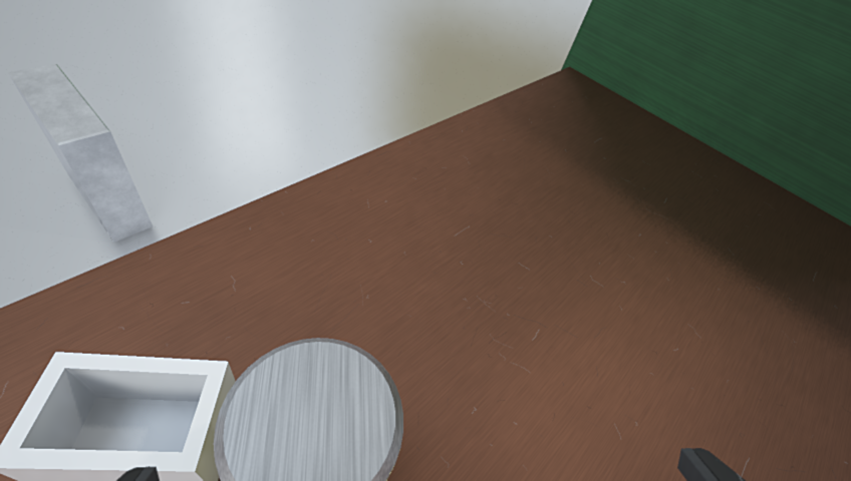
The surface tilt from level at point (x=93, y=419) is 0 deg.
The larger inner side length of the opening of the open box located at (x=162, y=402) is 70 millimetres.
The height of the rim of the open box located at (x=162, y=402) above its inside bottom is 42 millimetres.
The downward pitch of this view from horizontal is 48 deg.
